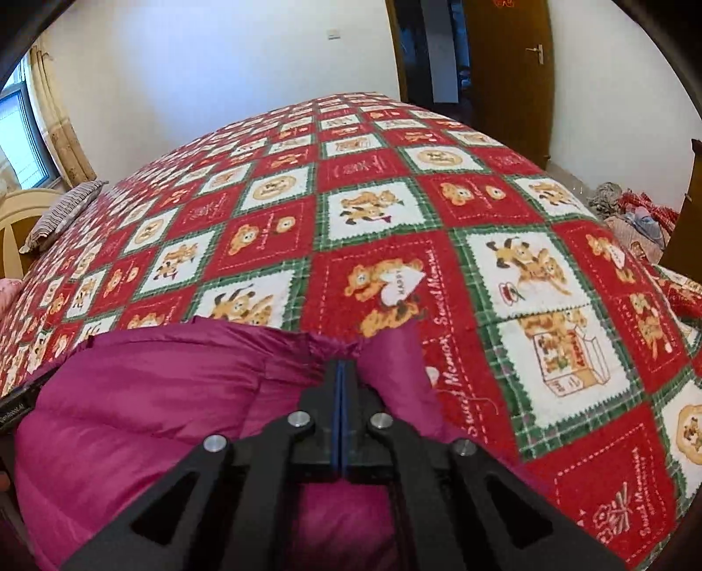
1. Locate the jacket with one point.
(x=145, y=404)
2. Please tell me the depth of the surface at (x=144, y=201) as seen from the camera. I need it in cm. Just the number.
39.9
